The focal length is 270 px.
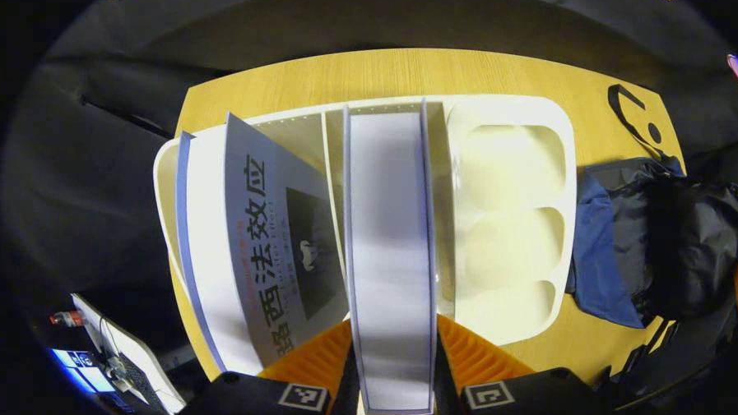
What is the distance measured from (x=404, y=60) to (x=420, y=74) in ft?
0.136

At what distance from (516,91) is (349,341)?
0.408 m

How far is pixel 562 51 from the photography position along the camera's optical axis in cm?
29.1

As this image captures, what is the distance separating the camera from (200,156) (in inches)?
4.41

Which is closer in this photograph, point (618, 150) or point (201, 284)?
point (201, 284)

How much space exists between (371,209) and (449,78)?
0.322 metres

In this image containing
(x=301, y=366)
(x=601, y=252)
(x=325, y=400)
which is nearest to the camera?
(x=325, y=400)

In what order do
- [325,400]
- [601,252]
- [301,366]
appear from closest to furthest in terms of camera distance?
[325,400] → [301,366] → [601,252]

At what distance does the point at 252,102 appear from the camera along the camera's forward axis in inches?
14.25

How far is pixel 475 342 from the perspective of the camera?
0.102 m

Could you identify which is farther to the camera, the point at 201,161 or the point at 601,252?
the point at 601,252

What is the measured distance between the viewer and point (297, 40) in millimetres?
358

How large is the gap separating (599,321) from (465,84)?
0.494 metres

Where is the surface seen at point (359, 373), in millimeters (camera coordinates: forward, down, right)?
(102, 91, -7)

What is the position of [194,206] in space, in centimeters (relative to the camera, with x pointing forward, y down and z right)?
(10.9, -0.1, -8.8)

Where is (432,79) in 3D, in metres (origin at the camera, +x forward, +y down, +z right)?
(0.328, -0.212, 0.086)

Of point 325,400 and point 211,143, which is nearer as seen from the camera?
point 325,400

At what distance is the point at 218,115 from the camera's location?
36.7 centimetres

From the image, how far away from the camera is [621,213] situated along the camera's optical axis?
0.881 ft

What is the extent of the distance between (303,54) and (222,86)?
164 mm

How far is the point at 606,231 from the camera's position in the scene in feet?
0.900

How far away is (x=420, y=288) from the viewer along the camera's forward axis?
10.7 centimetres

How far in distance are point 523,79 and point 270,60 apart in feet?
1.488
